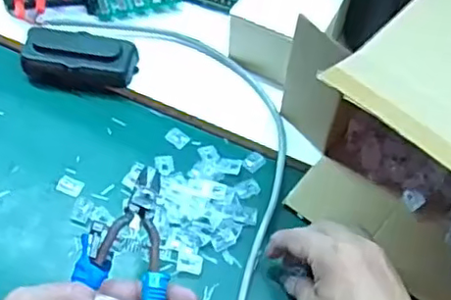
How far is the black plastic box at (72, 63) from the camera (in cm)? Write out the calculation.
Edge pixels: (20, 54), (138, 67)
Actual span ≈ 11.5 cm
Span in the image = √((138 - 20)² + (67 - 54)²) = 119 px
Focal length ≈ 600 px
Depth = focal length × actual span / span in the image = 600 × 11.5 / 119 = 58.0 cm
